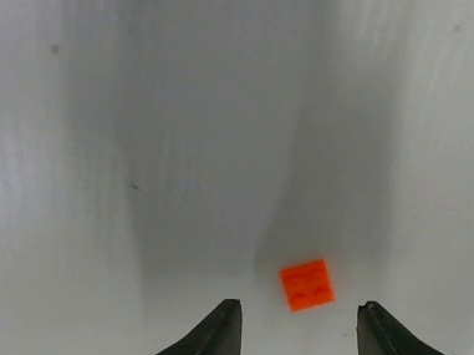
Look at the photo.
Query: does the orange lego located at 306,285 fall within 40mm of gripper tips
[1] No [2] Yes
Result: [2]
